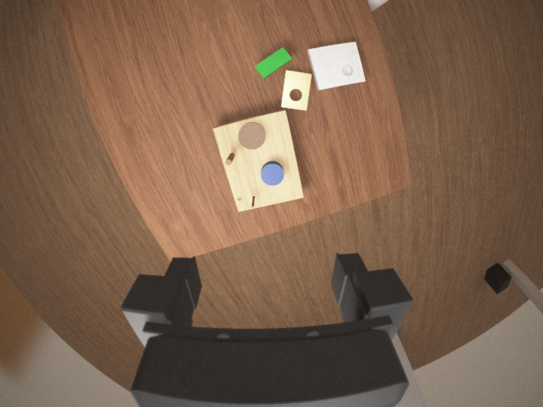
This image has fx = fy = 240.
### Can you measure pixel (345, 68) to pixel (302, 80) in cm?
Approx. 10.0 centimeters.

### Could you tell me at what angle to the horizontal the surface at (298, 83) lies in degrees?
Approx. 0 degrees.

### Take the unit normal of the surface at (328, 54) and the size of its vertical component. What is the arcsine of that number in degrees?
Approx. 90 degrees.

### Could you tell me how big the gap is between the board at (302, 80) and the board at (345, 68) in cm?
Approx. 0.6 centimeters.

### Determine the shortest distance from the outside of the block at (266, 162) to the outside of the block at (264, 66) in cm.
Approx. 7.2 centimeters.

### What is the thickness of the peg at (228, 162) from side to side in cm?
Approx. 1.2 centimeters.

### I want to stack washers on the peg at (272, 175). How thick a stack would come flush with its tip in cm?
Approx. 2.1 centimeters.

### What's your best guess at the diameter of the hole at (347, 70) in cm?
Approx. 2.5 centimeters.

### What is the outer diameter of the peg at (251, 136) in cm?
Approx. 5.4 centimeters.

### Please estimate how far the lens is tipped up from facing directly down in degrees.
Approx. 25 degrees.

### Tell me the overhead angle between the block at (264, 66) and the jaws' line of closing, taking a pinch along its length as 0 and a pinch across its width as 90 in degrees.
Approx. 36 degrees.

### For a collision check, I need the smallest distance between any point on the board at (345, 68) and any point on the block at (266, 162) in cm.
Approx. 8.4 centimeters.

